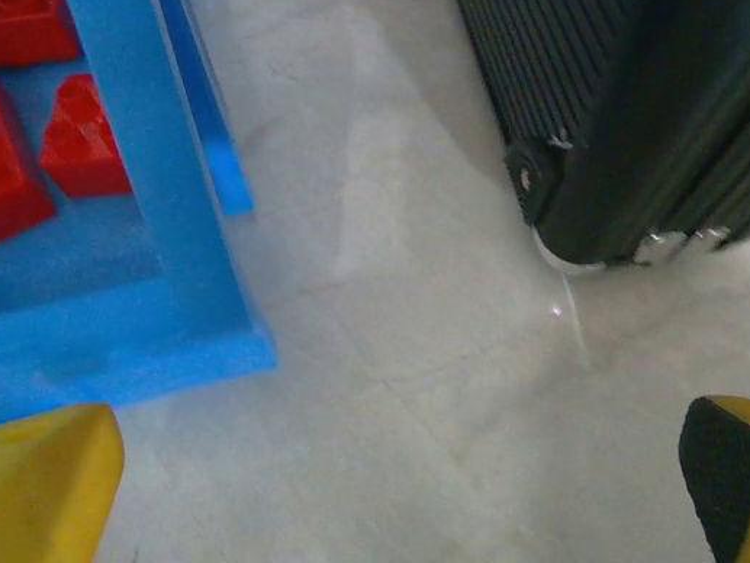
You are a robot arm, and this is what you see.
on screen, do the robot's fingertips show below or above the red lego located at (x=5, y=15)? below
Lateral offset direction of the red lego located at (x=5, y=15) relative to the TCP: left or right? left
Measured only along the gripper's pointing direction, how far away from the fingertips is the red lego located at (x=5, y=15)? 5.7 in
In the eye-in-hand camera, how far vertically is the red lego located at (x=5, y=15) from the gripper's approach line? up 1.9 in
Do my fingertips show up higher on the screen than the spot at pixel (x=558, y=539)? yes
